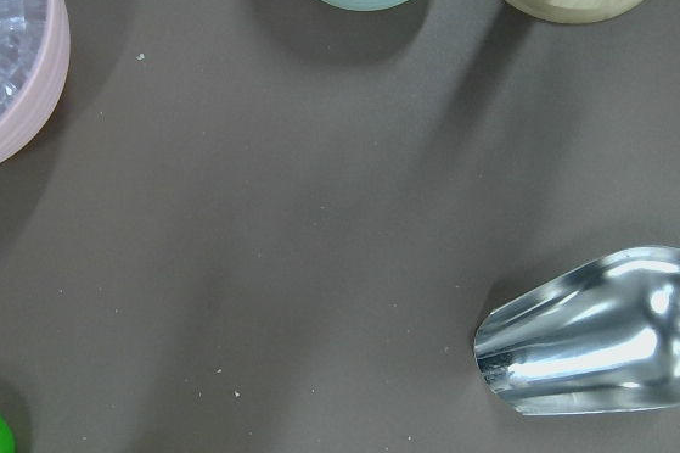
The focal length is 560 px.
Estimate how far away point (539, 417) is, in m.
0.370
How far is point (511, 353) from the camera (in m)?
0.365
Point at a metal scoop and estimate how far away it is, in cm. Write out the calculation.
Pixel: (589, 342)
Edges: (575, 269), (582, 413)
Apparent size = √((582 - 575)² + (413 - 269)²) = 144 px
Actual size ≈ 9.1 cm
Depth = focal length × actual size / apparent size = 560 × 9.1 / 144 = 35.4 cm
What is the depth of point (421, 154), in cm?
39.0
